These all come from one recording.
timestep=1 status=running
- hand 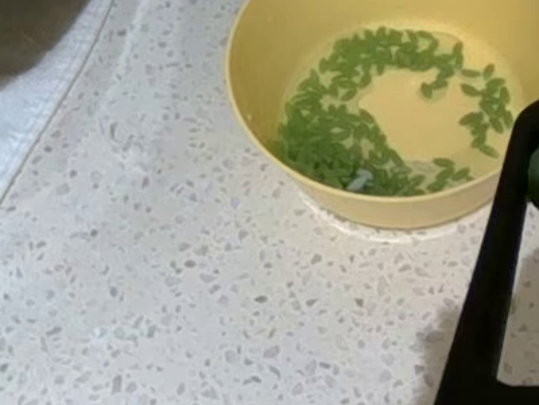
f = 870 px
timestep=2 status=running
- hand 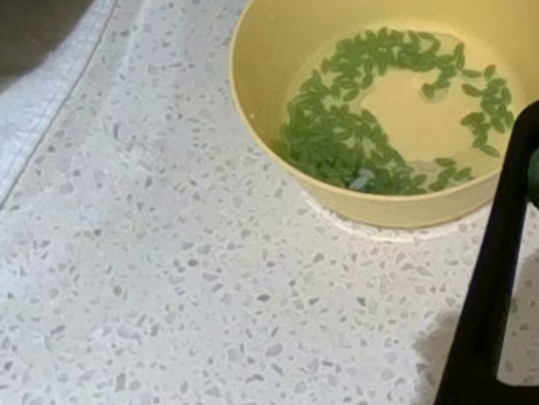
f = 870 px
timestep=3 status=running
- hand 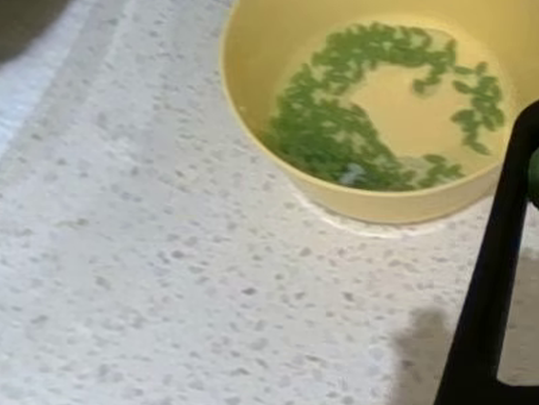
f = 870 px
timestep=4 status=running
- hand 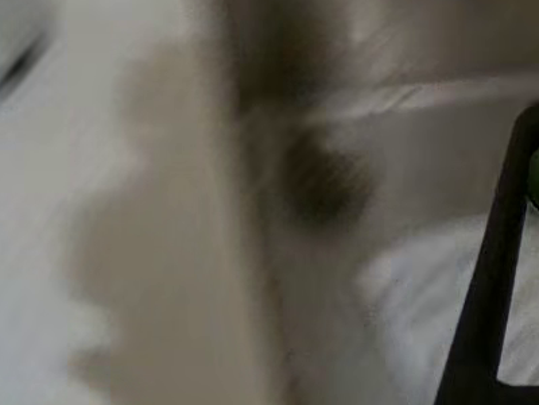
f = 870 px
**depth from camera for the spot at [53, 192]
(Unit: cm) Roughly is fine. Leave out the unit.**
40

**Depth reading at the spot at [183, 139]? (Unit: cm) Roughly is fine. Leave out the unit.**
41

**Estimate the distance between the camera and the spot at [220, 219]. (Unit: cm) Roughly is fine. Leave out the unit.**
39

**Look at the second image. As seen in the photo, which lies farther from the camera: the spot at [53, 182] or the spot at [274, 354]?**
spot at [53, 182]

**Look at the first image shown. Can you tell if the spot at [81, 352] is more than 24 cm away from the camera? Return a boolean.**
true

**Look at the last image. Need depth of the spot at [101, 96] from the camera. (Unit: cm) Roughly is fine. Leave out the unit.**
41

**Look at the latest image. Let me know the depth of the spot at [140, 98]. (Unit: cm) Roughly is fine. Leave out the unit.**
41

